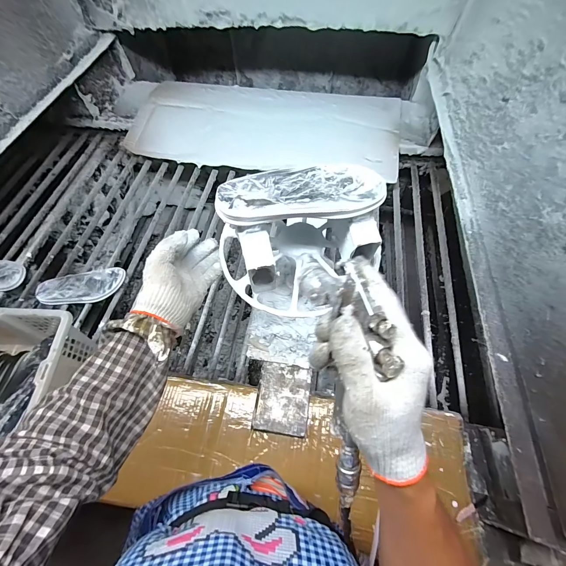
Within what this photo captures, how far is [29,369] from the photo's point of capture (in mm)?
581

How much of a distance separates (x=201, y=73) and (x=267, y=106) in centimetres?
80.3

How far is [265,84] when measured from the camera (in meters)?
1.578

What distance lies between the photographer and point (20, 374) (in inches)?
22.74

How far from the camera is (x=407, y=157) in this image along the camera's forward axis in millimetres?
1079

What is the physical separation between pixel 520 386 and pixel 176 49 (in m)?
1.942

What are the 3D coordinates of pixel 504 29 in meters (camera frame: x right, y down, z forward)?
(0.492, -0.565, 0.641)

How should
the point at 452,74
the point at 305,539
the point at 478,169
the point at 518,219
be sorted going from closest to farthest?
the point at 305,539
the point at 518,219
the point at 478,169
the point at 452,74

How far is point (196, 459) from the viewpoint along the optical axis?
57.7 centimetres

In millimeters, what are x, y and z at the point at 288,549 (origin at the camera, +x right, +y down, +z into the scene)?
(5, 264, 286)

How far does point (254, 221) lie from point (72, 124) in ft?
4.168

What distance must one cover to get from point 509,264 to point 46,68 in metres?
1.414

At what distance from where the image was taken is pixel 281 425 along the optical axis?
1.897 feet

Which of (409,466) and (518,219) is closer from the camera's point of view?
(409,466)

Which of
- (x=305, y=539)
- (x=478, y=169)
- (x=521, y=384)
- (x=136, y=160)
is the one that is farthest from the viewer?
(x=136, y=160)

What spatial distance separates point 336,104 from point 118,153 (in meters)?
0.882

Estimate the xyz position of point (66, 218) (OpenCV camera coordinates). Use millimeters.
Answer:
(-760, -227, 1011)

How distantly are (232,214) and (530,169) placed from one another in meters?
0.548

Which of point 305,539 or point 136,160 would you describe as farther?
point 136,160

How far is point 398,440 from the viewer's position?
214mm

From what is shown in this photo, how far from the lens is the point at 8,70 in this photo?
0.837 m

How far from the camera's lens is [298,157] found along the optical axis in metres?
1.054

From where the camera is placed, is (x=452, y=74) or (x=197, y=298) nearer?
(x=197, y=298)
